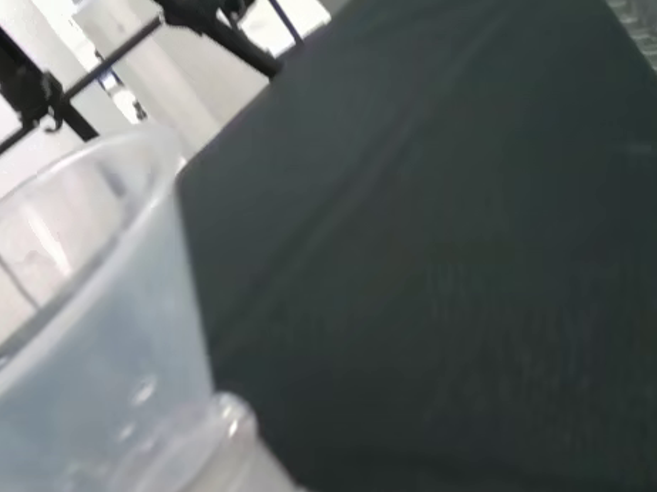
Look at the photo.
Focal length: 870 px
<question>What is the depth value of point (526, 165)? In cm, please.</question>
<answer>35.2 centimetres.</answer>
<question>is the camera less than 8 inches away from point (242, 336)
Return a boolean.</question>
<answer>False</answer>
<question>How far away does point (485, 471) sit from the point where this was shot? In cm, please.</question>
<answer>23.4 centimetres.</answer>
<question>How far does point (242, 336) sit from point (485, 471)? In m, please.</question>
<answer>0.169 metres.</answer>
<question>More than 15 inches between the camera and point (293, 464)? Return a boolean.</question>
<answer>False</answer>
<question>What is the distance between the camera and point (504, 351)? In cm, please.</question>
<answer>26.8 centimetres.</answer>
